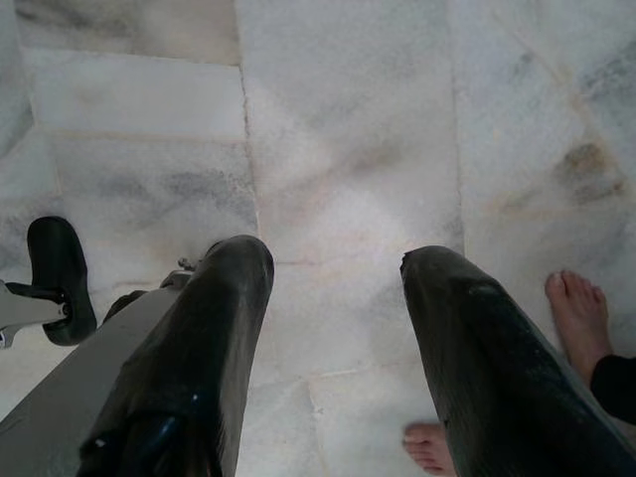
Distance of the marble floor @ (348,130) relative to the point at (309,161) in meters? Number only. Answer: 0.078
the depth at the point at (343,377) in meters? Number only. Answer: 0.675
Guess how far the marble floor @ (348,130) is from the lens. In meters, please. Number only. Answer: 0.635
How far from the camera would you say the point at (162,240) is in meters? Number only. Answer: 0.637
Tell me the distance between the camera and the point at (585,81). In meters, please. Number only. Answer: 0.655
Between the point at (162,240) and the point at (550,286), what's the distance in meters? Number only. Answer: 0.648
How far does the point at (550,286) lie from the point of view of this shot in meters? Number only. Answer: 0.679
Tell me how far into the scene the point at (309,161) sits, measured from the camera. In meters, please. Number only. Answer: 0.636
